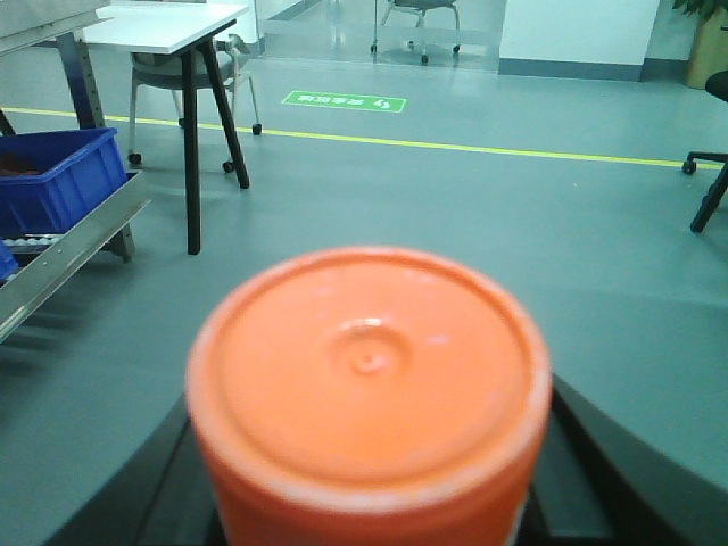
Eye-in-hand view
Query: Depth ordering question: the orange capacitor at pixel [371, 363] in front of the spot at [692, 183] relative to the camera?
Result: Yes.
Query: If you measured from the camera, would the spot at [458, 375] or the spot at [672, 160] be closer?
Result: The spot at [458, 375].
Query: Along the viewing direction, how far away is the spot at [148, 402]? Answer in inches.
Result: 56 inches.
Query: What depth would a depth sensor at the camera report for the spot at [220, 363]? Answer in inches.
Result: 3 inches.
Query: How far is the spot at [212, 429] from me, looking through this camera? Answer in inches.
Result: 3 inches.
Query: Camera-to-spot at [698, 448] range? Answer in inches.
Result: 51 inches.
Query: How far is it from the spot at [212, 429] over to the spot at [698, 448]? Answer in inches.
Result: 60 inches.
